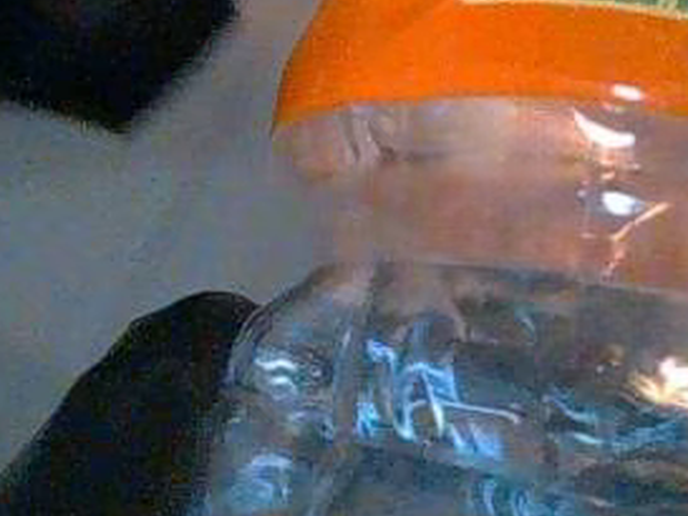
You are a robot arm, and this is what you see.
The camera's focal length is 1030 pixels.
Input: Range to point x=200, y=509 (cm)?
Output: 7.3 centimetres
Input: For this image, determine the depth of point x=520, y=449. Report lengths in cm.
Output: 6.8 centimetres
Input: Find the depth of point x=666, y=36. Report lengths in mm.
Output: 66 millimetres
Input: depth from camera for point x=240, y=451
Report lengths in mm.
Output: 74 millimetres
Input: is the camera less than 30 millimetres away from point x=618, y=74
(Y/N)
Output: N
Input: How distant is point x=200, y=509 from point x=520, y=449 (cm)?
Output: 2.3 centimetres
